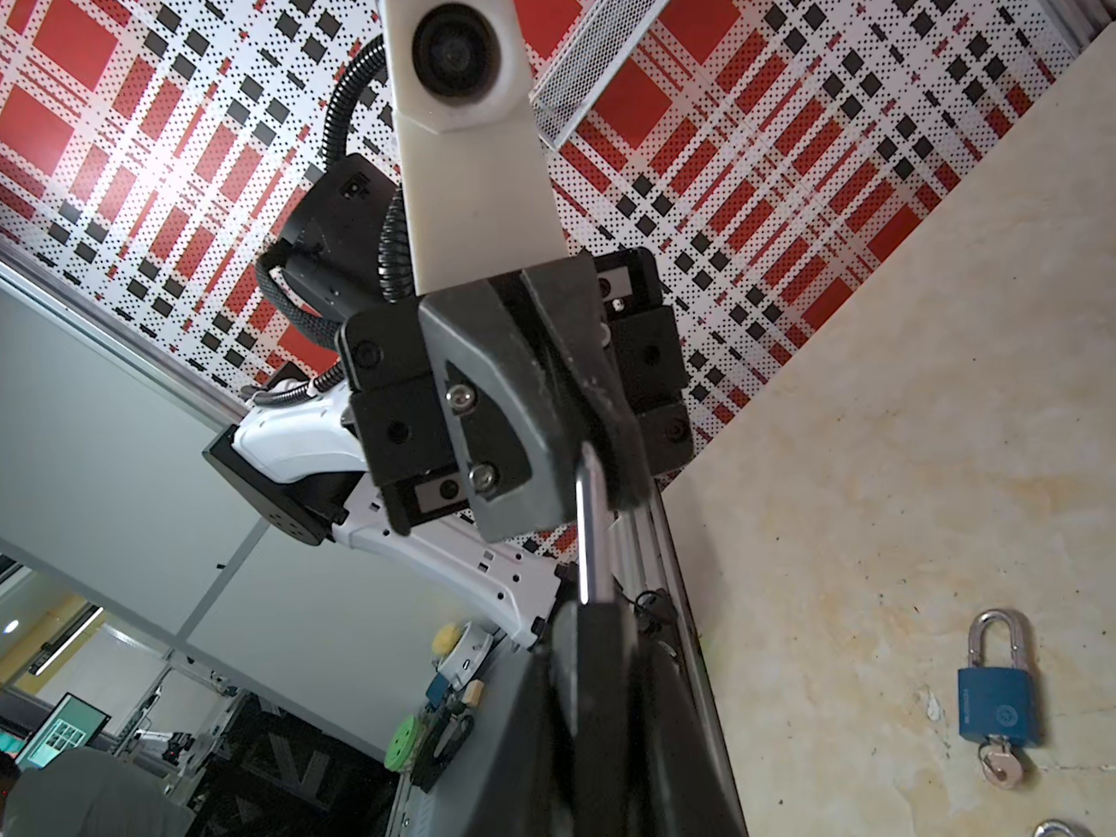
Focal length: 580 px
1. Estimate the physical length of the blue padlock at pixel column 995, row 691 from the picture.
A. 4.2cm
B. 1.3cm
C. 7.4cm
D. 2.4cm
C
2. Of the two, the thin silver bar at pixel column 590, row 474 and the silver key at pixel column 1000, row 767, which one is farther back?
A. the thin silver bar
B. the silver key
B
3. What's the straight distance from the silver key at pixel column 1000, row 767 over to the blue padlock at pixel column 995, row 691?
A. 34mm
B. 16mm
A
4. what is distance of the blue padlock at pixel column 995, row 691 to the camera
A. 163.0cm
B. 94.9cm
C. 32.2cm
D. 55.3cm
C
